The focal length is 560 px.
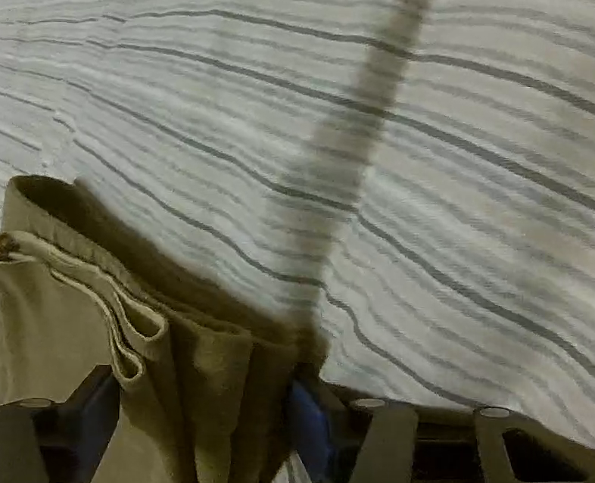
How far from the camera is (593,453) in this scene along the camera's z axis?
0.304ft

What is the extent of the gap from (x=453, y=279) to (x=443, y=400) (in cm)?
2.7

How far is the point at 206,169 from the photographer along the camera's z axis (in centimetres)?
19.7

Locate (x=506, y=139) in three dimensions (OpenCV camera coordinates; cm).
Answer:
(4.8, -2.2, 11.9)

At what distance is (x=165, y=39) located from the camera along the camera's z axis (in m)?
0.23

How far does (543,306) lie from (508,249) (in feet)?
0.05

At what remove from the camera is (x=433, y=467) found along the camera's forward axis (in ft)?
0.30

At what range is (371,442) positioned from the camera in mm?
88

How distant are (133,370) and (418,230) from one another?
0.261 ft

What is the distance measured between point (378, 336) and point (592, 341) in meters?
0.06

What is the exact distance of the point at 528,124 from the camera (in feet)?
0.38

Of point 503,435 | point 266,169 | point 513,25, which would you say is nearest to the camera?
point 503,435

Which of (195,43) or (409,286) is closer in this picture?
(409,286)

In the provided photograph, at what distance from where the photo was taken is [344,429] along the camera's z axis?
100 millimetres

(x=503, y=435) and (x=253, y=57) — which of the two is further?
(x=253, y=57)

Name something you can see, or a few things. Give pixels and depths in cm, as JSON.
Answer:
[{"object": "layered hem", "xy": [117, 316], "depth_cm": 14.8}]

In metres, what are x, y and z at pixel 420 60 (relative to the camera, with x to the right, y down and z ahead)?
(0.033, -0.046, 0.138)

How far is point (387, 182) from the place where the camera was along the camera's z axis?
0.14 metres
